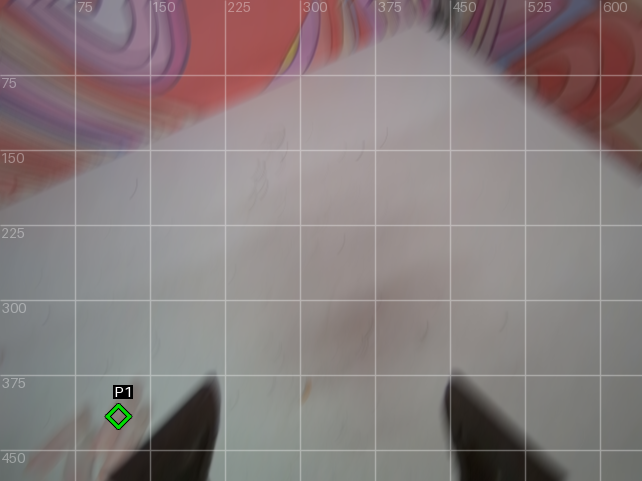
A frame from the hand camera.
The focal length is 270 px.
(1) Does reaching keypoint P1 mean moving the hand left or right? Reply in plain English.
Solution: It's left for keypoint P1.
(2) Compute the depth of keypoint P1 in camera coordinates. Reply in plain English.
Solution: Its depth is about 0.215 metres.
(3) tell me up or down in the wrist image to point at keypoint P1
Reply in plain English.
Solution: Down, in the camera frame.
